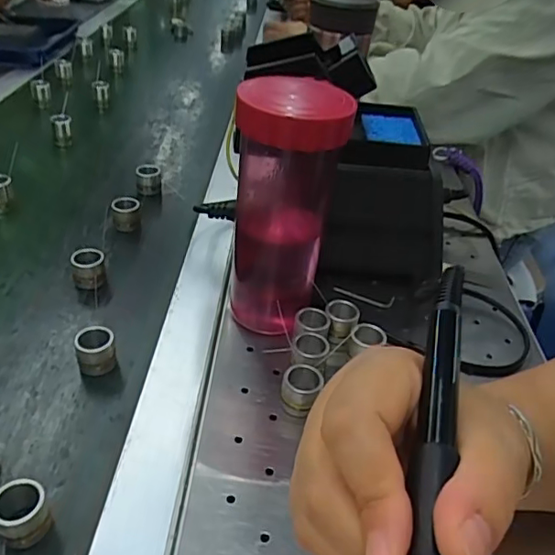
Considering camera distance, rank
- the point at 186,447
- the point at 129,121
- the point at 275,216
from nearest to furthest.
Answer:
the point at 186,447 → the point at 275,216 → the point at 129,121

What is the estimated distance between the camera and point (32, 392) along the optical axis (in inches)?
14.08

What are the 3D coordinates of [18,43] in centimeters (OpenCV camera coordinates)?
(-50.0, -45.2, 108.9)

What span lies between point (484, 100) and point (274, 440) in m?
0.678

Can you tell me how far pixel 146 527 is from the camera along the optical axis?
0.285 meters

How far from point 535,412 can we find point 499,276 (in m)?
0.779

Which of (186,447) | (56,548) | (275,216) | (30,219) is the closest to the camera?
(56,548)

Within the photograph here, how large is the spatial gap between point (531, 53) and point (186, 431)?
0.728 metres

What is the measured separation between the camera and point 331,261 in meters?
0.470

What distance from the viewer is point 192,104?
0.929 m

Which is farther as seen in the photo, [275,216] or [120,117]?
[120,117]

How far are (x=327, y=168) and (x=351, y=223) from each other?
4.9cm

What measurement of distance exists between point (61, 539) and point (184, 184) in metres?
0.410

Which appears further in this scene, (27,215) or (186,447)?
(27,215)

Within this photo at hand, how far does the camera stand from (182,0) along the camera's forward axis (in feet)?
6.644

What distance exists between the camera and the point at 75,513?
29.2 centimetres

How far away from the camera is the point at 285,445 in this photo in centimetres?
33.8

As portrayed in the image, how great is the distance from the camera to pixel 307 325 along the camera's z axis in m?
0.395

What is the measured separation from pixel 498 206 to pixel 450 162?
197 millimetres

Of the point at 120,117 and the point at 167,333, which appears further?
the point at 120,117

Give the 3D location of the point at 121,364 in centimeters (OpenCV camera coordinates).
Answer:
(-10.6, 5.9, 38.3)

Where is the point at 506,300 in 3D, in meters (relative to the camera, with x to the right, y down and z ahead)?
(0.422, 0.043, 1.037)

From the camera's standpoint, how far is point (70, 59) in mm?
890
